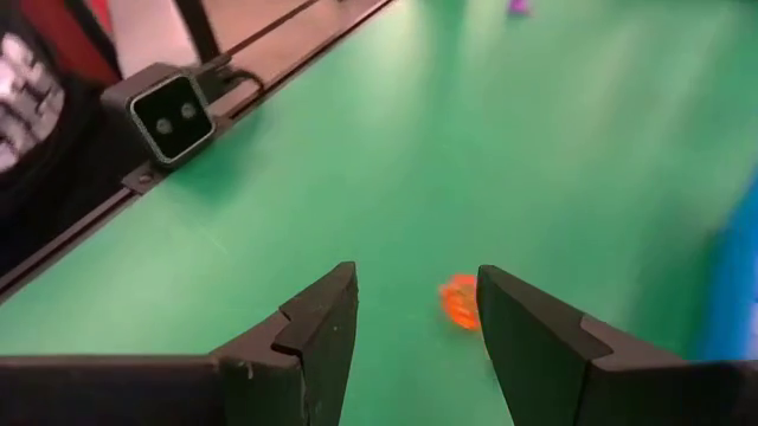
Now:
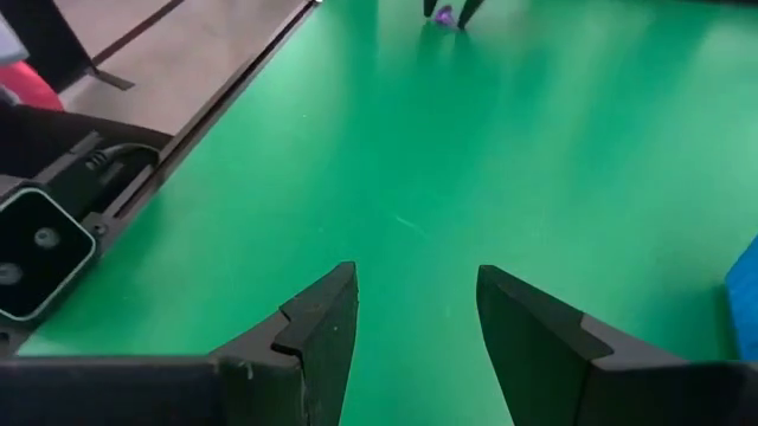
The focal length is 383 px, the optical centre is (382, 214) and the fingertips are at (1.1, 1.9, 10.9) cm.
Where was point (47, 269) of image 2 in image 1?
[185, 133]
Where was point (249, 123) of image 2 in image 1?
[337, 74]
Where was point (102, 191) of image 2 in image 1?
[224, 94]
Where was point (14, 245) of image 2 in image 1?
[169, 108]
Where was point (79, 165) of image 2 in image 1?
[214, 71]
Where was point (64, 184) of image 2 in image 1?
[202, 81]
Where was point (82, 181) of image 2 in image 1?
[212, 83]
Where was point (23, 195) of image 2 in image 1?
[179, 78]
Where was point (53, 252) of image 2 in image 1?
[190, 122]
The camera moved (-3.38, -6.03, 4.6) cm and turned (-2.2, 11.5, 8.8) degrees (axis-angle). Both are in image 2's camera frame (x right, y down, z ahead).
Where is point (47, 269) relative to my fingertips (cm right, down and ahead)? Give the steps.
Same point in image 1: (185, 133)
Lens distortion: small
Without the rotation = (185, 133) rotated by (2.2, -11.5, -8.8) degrees = (59, 147)
Shift in y = 147 - 269 = -122 px
Pixels from centre = 147 - 214 = -67 px
Depth = (focal length * move down - pixels from centre * move ahead) / shift = (383 * (-6.03) - (-67) * 4.6) / (-122) = (-2309.49 - (-308.2)) / (-122) = -2001.29 / (-122) = 16.4 cm
Right of the camera ≈ -14.5 cm
Down from the camera ≈ 2.4 cm
Offset = (right, down, depth) - fingertips = (-14.5, 2.4, 16.4) - (1.1, 1.9, 10.9) = (-15.6, 0.5, 5.5) cm
Is that point where the fingertips would close? no
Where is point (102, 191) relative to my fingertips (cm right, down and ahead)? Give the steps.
Same point in image 1: (224, 94)
Lens distortion: small
Without the rotation = (224, 94) rotated by (2.2, -11.5, -8.8) degrees = (101, 98)
Shift in y = 98 - 191 = -93 px
Pixels from centre = 98 - 214 = -116 px
Depth = (focal length * move down - pixels from centre * move ahead) / shift = (383 * (-6.03) - (-116) * 4.6) / (-93) = (-2309.49 - (-533.6)) / (-93) = -1775.89 / (-93) = 19.1 cm
Right of the camera = (x - centre x) * depth / focal length = (102 - 382) * 19.1 / 383 = -14.0 cm
Down from the camera = (y - centre y) * depth / focal length = (191 - 214) * 19.1 / 383 = -1.1 cm
Offset = (right, down, depth) - fingertips = (-14.0, -1.1, 19.1) - (1.1, 1.9, 10.9) = (-15.1, -3.0, 8.2) cm
Is that point where the fingertips would close? no
